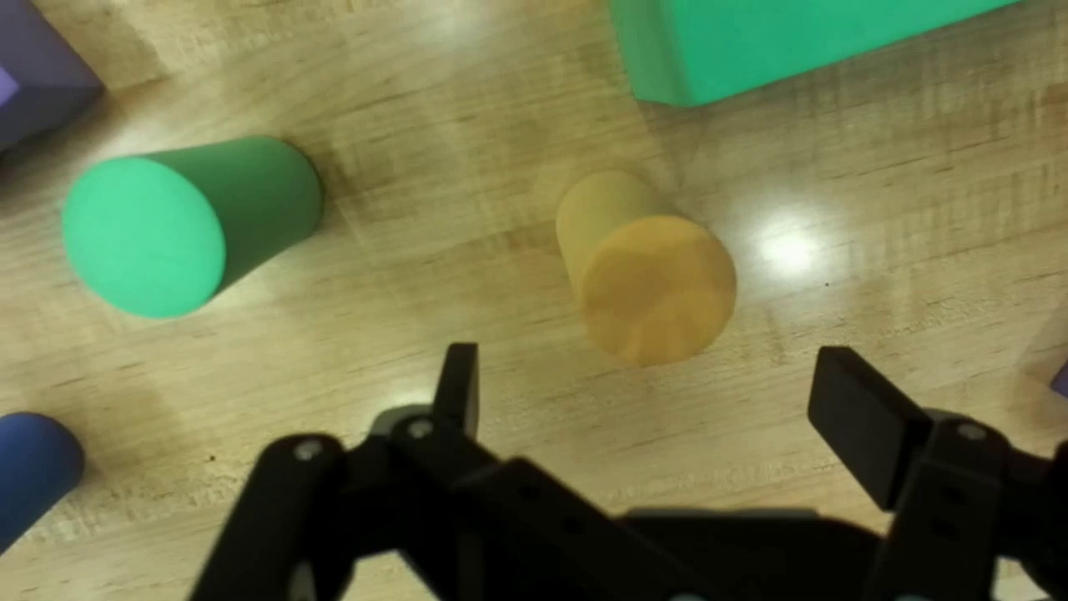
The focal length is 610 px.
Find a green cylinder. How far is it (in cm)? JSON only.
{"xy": [143, 238], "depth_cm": 14.2}
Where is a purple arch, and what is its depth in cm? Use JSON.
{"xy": [37, 93], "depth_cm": 17.5}
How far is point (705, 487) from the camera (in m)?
0.251
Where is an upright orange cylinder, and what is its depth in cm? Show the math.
Position in the image: (659, 287)
Endpoints: (572, 292), (716, 236)
Size in pixels = √((716 - 572)² + (292 - 236)²) = 155 px
True size ≈ 3.5 cm
Distance from the camera = focal length · true size / size in pixels = 610 · 3.5 / 155 = 13.8 cm
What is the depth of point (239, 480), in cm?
24.9
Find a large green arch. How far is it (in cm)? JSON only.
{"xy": [793, 42], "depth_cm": 13.0}
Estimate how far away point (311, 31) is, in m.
0.197
